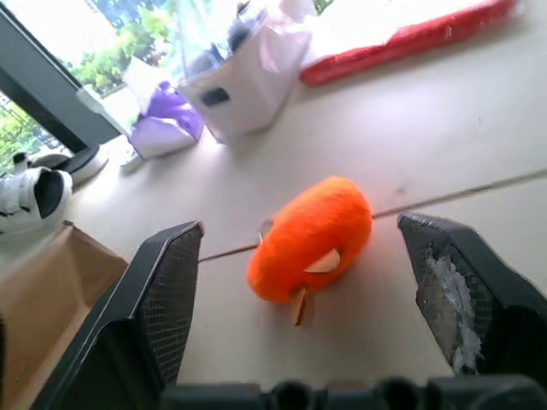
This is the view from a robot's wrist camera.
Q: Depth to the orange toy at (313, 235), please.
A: About 7.1 inches.
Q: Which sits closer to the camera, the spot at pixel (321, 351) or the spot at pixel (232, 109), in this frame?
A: The spot at pixel (321, 351).
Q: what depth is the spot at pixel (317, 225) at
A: About 7.2 inches.
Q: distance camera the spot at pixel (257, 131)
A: About 14.6 inches.
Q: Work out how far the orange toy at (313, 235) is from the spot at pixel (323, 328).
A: About 2.1 inches.
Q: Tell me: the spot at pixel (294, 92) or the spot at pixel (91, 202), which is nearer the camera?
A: The spot at pixel (294, 92).
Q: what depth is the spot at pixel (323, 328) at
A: About 7.3 inches.
